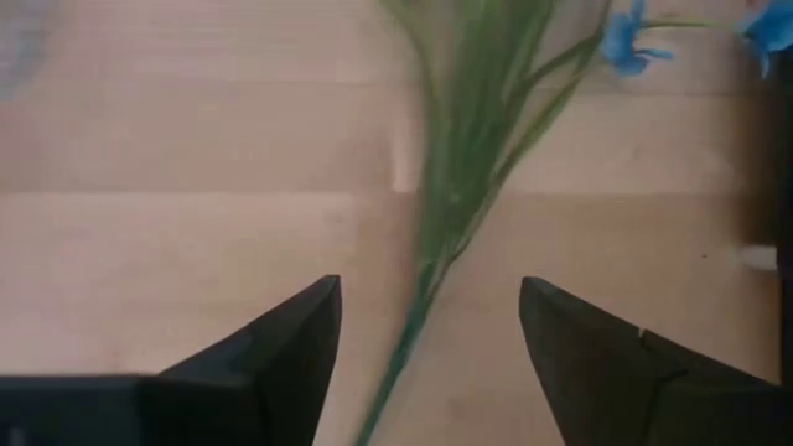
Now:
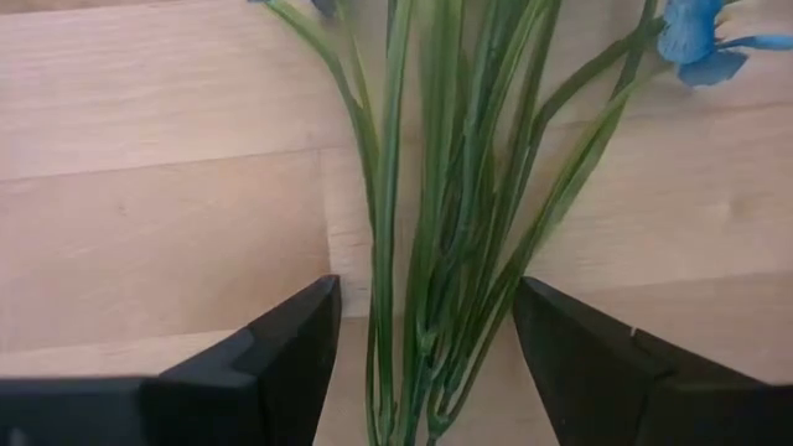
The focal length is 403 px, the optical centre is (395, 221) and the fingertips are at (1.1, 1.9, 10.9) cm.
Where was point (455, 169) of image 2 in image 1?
[476, 103]
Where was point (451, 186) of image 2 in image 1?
[473, 113]
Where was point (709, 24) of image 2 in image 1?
[629, 38]
